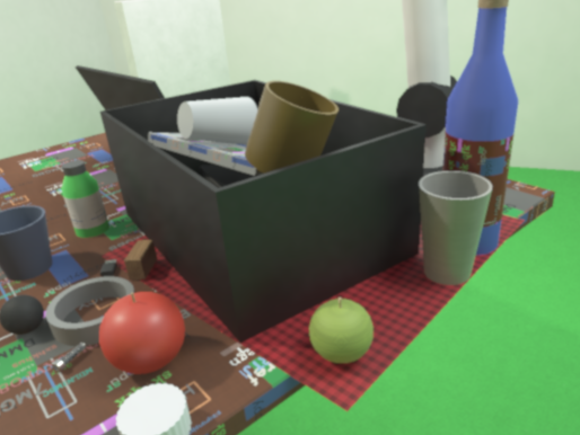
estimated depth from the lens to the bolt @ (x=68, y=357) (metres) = 0.48
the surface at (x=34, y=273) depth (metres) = 0.63
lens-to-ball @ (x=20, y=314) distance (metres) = 0.51
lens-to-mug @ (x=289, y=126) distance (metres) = 0.49
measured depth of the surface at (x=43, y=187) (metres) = 0.92
